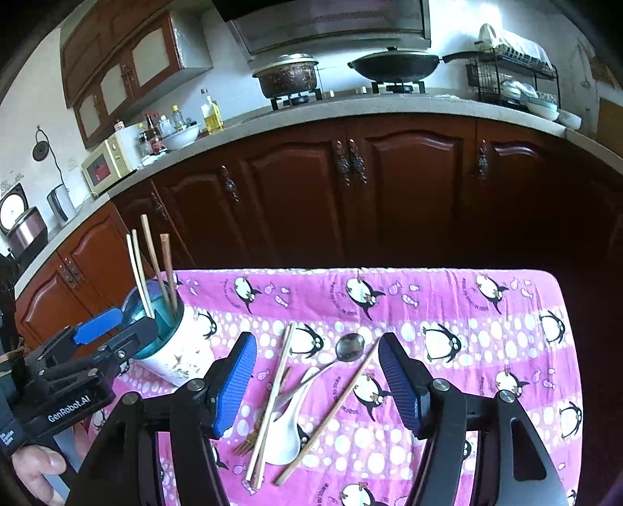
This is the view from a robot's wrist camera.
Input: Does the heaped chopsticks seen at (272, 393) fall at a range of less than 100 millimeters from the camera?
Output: no
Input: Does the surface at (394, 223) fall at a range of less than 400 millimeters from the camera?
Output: no
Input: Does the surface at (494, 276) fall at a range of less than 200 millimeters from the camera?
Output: no
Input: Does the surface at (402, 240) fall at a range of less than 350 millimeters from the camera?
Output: no
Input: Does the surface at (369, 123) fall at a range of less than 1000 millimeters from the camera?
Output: yes
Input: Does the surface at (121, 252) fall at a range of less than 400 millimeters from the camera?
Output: no
